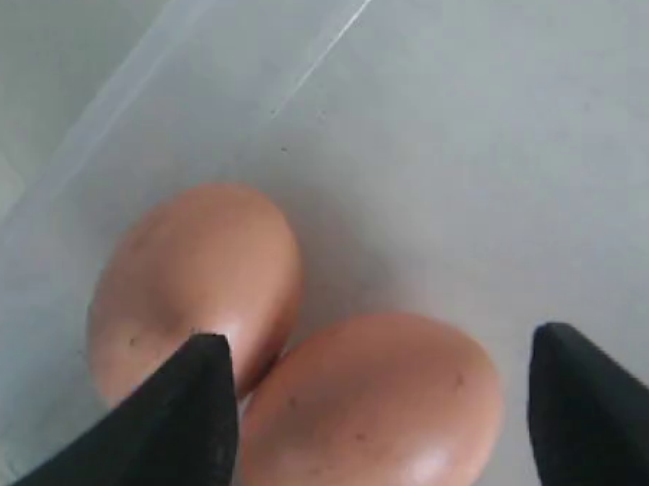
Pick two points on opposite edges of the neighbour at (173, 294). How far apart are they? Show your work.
Real size ≈ 4.2 cm
Edge pixels: (93, 301), (301, 283)
Size in the image = √((301 − 93)² + (301 − 283)²) = 209 px
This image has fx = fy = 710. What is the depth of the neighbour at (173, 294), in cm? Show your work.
Distance = focal length × real size ÷ size in the image = 710 × 4.2 ÷ 209 = 14.3 cm
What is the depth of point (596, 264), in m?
0.165
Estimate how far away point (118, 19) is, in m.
0.194
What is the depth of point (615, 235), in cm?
16.4
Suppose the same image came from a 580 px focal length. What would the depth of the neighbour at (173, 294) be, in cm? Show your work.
Distance = focal length × real size ÷ size in the image = 580 × 4.2 ÷ 209 = 11.7 cm
